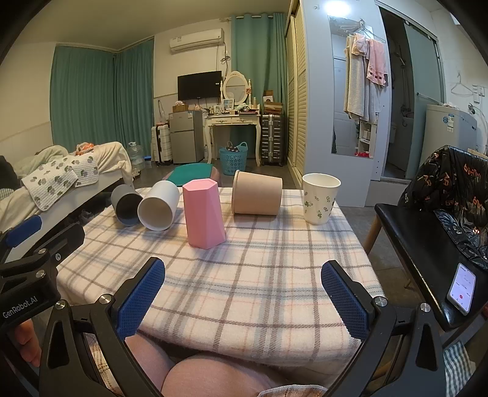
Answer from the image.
How long is the pink hexagonal cup at (206, 232), as best you can tell (inches)? Round it.
It's about 4 inches long.
Taking depth into account, what's the distance between the tan cup at (256, 194) and the paper cup at (321, 188) (inches)? Round it.
It's about 4 inches.
Please work out how wide the tan cup at (256, 194) is. Give it in inches. Round it.
About 3 inches.
